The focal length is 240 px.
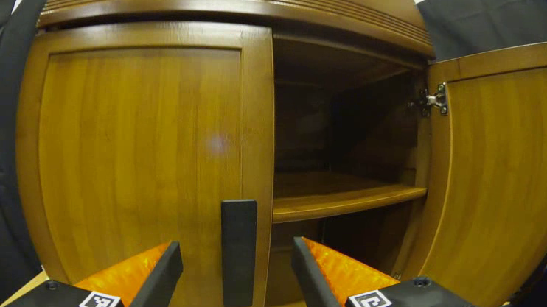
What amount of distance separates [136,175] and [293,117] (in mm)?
456

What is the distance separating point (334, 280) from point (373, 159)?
406 millimetres

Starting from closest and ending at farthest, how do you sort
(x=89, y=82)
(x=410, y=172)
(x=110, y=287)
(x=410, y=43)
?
(x=110, y=287) < (x=89, y=82) < (x=410, y=43) < (x=410, y=172)

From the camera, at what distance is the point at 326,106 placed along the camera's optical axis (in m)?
0.621

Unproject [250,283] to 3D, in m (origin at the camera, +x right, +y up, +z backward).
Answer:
(-0.019, -0.164, -0.226)

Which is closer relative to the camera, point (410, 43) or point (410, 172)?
point (410, 43)

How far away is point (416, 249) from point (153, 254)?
404 millimetres

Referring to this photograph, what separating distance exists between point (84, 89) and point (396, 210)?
51.3cm

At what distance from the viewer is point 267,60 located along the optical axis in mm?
223

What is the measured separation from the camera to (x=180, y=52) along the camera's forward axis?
19.4 centimetres

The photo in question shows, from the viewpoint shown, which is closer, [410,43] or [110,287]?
[110,287]

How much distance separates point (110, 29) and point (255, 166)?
22.2cm

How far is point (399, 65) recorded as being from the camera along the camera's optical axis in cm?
31.0

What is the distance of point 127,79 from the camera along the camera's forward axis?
0.181 meters

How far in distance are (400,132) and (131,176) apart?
418 mm

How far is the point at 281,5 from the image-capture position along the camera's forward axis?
21.3cm

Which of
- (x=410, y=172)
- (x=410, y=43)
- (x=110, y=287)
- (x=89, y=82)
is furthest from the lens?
(x=410, y=172)

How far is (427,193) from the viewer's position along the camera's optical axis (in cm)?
32.1

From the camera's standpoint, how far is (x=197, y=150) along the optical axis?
213 mm

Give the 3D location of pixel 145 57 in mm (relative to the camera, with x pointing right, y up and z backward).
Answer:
(-119, 104, -183)

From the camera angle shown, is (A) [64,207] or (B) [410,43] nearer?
(A) [64,207]

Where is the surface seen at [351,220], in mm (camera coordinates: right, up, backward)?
(193, -185, -535)

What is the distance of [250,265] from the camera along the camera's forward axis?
8.76 inches
